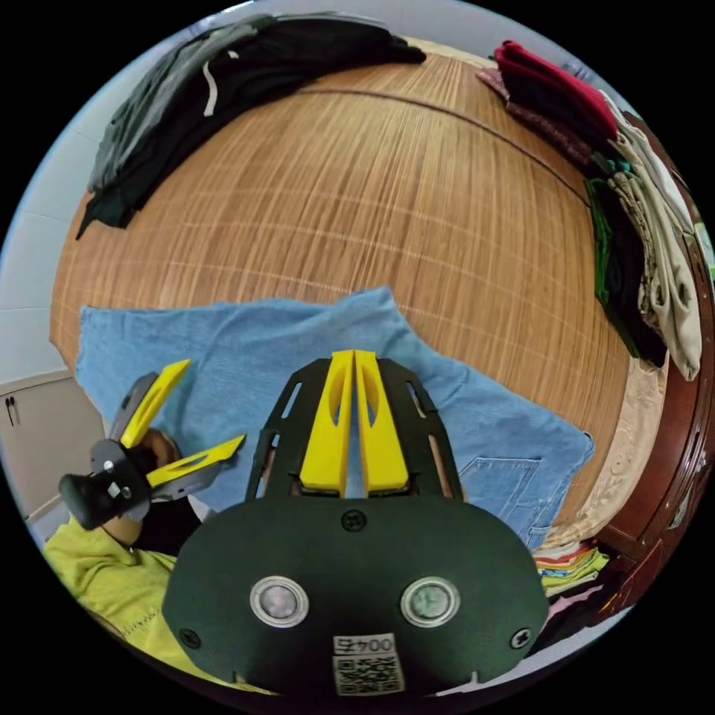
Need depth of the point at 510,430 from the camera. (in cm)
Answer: 18.1 cm
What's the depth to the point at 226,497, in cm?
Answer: 21.2 cm
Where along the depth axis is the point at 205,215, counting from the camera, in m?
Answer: 0.187 m
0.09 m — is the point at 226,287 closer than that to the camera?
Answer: No
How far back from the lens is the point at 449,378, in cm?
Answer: 17.7 cm
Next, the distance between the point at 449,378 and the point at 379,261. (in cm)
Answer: 12.9 cm
